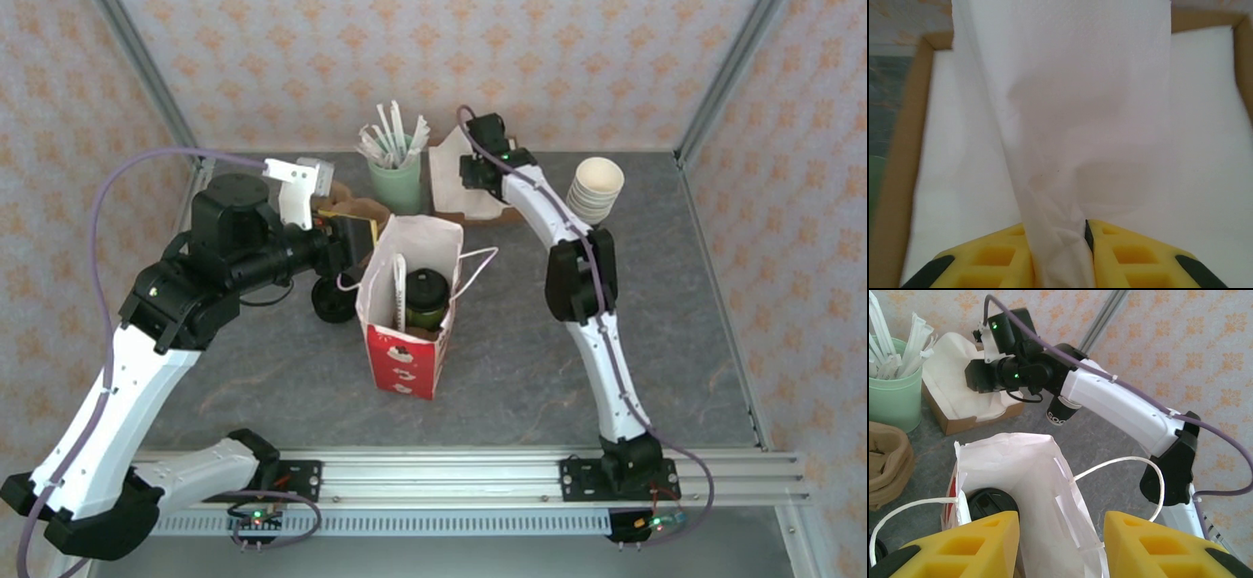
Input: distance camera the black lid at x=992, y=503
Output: The depth is 0.354 m.
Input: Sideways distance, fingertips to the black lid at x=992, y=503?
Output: Around 0.103 m to the left.
